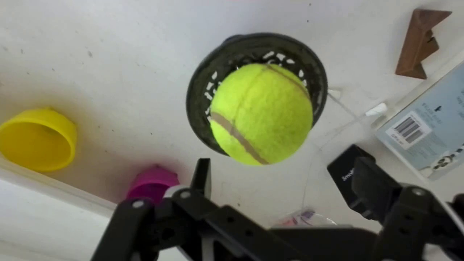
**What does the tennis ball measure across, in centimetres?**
5.7 cm

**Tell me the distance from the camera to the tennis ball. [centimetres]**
13.7 cm

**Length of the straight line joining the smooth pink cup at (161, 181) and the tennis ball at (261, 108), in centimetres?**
18.4 cm

